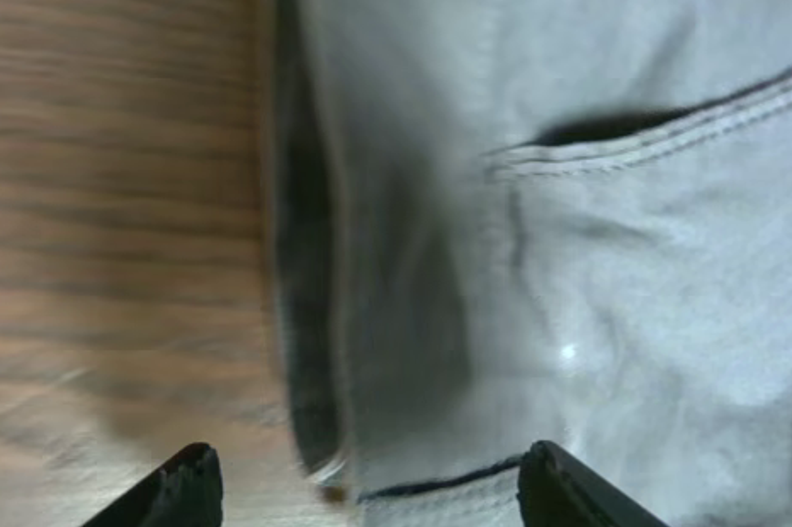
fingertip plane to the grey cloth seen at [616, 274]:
10.1 cm
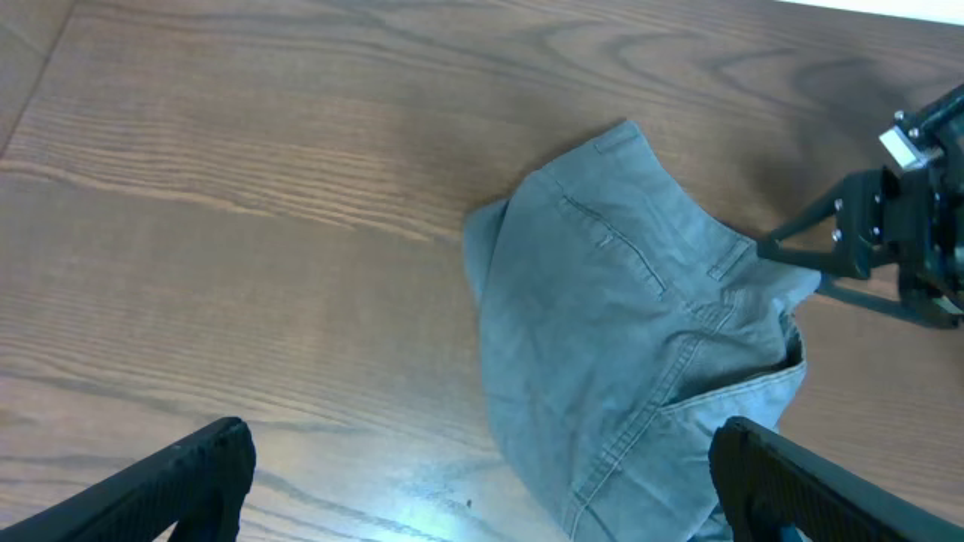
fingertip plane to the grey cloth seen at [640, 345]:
29.4 cm
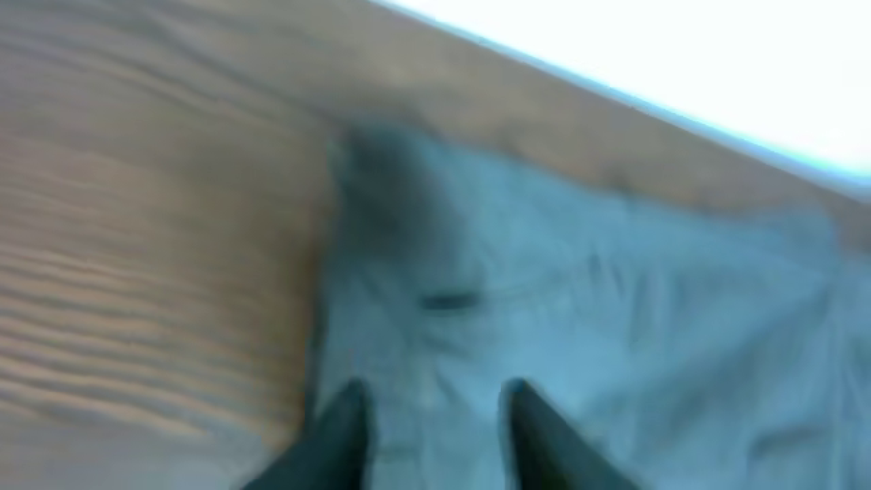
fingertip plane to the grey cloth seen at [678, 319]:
23.4 cm
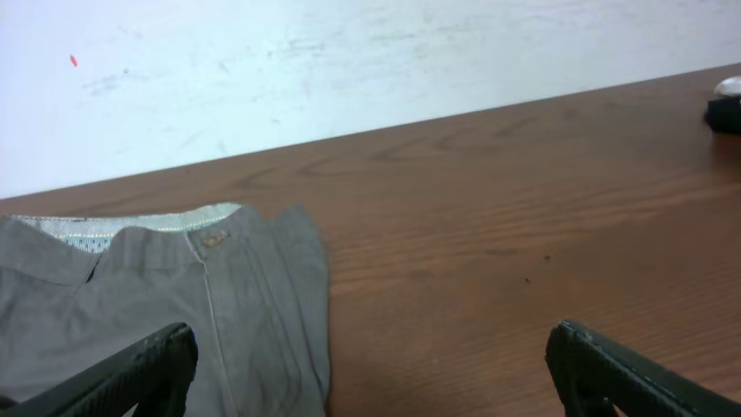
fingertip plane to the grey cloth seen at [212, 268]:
17.7 cm
